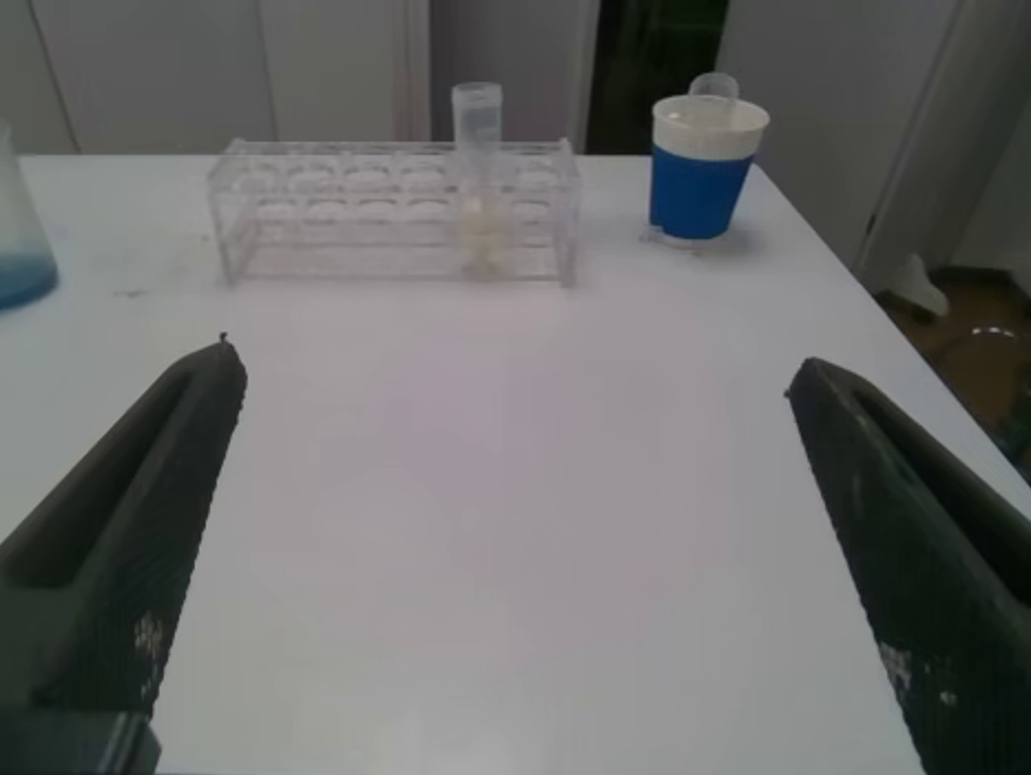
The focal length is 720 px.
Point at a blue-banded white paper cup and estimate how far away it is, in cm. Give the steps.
Position in the image: (711, 129)
Opposite edges: (707, 239), (711, 97)
Span in pixels = sqrt((711 - 707)**2 + (239 - 97)**2) = 142 px
Real span ~ 9.6 cm
Depth = focal length * real span / span in pixels = 720 * 9.6 / 142 = 48.7 cm
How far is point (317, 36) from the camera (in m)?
1.180
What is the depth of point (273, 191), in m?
0.488
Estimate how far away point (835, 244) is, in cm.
160.5
